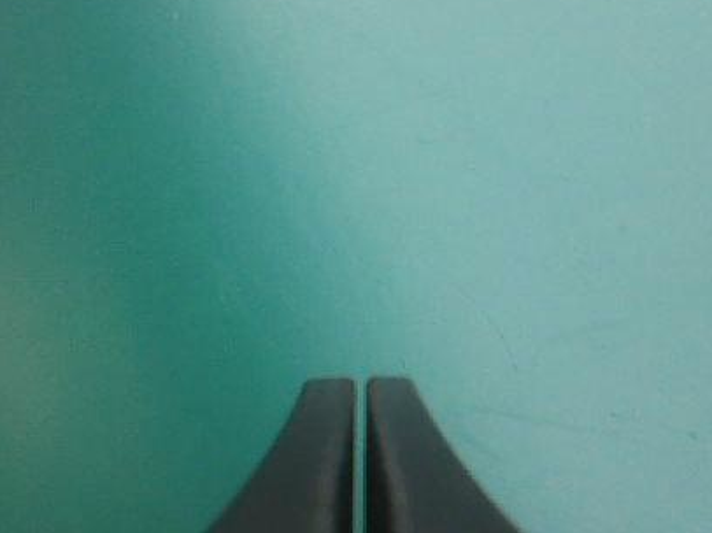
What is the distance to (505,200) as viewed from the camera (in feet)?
0.858

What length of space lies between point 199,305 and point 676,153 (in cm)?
15.0

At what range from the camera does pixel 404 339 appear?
249mm

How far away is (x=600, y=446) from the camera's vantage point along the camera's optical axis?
8.96 inches

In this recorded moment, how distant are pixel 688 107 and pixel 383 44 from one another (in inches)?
3.91

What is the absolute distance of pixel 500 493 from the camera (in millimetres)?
229

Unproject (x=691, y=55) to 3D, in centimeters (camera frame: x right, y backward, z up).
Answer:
(10.5, -27.0, 6.6)

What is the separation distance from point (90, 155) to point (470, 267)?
0.442 feet

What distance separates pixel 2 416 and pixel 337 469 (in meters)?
0.200

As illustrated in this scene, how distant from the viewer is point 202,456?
24.6cm

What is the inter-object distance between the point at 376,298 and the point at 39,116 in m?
0.140

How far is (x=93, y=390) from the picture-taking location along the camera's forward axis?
0.261 metres

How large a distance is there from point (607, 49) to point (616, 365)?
0.104 metres

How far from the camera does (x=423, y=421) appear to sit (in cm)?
10.3

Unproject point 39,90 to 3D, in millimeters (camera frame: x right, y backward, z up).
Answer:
(-113, -307, 63)

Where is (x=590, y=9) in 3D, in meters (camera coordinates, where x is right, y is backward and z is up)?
(0.077, -0.282, 0.085)

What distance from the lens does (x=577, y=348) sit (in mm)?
240

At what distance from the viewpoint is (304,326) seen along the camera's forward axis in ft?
0.841
